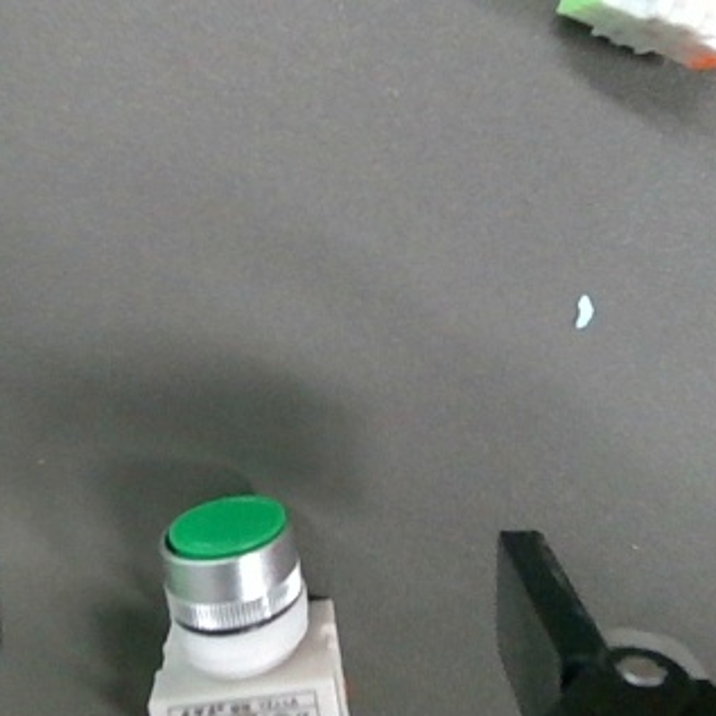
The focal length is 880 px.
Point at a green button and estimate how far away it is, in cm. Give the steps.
Location: (231, 525)
Edges: (167, 536), (286, 519)
Span in pixels = √((286 - 167)² + (536 - 519)²) = 120 px
Real span ≈ 2.4 cm
Distance = focal length × real span / span in pixels = 880 × 2.4 / 120 = 17.6 cm
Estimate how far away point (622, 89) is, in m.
0.176
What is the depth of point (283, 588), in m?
0.170
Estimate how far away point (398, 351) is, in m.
0.185
